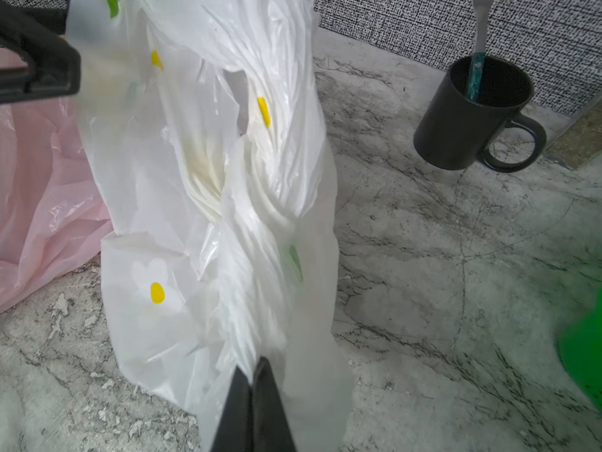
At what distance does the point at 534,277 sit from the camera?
364 mm

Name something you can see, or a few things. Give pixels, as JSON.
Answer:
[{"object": "bag", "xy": [208, 192]}]

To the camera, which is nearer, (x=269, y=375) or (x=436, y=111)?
(x=269, y=375)

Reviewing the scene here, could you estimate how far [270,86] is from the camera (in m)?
0.113

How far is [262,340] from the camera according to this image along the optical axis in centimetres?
9.5

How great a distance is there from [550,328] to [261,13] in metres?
0.386

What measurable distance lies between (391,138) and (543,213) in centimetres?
19.2

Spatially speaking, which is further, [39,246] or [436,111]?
[436,111]

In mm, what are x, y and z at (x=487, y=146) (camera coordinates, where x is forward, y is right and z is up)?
(391, 219, 91)

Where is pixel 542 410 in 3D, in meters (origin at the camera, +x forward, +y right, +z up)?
(0.308, 0.208, -0.151)

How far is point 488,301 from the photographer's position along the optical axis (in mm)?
348

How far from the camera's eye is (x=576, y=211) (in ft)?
1.326

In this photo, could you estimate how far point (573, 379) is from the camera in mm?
318

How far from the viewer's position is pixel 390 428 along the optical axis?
28.9cm

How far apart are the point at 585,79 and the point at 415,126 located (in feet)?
0.730

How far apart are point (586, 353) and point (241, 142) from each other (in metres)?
0.338

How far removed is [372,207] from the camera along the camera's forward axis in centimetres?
39.0

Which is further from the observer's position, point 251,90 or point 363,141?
point 363,141
